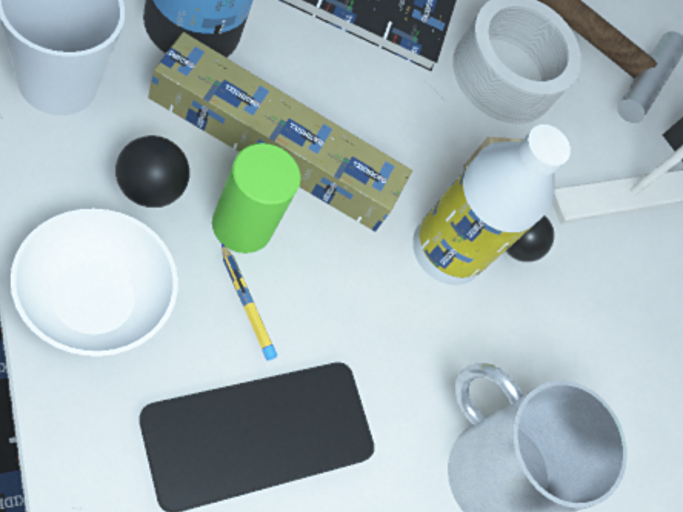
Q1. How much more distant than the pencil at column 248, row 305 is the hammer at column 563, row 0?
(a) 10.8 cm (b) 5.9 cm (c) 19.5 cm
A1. (c)

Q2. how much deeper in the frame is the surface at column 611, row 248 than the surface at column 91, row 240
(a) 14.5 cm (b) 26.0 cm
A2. (a)

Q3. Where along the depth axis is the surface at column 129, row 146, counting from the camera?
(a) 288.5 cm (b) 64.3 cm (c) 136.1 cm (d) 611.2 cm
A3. (b)

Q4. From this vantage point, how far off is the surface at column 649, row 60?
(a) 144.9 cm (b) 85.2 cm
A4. (b)

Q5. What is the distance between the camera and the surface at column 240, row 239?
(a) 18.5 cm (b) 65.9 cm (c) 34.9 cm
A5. (b)

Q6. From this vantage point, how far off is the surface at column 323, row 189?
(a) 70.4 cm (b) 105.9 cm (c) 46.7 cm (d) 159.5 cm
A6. (a)

